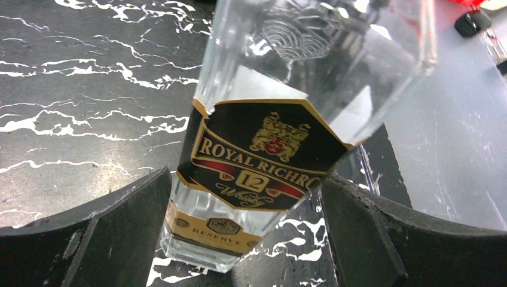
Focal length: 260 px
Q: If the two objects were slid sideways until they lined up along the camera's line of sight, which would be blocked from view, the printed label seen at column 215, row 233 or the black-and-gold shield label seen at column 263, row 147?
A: The printed label
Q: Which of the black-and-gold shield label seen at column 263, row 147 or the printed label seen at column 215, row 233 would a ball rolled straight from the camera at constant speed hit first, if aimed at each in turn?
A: The black-and-gold shield label
